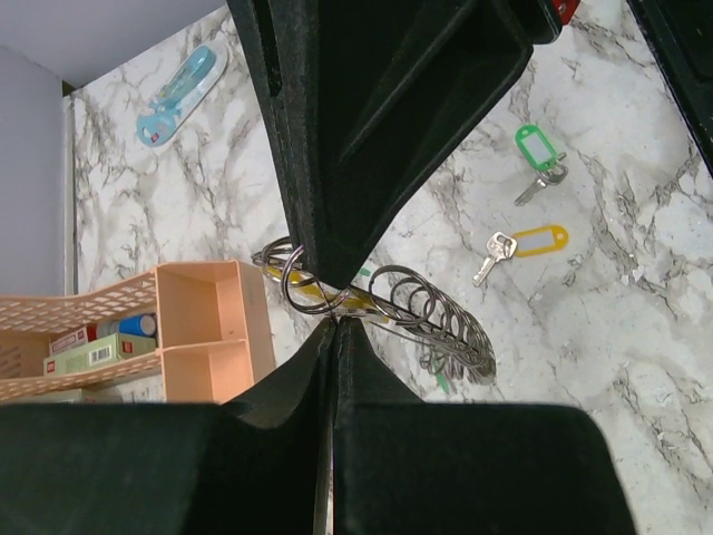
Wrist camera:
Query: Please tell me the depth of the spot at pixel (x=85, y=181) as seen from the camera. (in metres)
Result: 0.625
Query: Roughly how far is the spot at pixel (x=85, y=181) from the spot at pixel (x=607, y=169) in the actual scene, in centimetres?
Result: 66.2
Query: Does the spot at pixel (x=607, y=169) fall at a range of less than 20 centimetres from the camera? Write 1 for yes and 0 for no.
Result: 0
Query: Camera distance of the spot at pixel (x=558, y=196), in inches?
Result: 15.1
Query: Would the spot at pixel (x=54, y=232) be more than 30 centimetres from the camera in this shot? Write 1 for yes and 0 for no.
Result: 1
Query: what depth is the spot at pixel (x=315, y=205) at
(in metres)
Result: 0.108
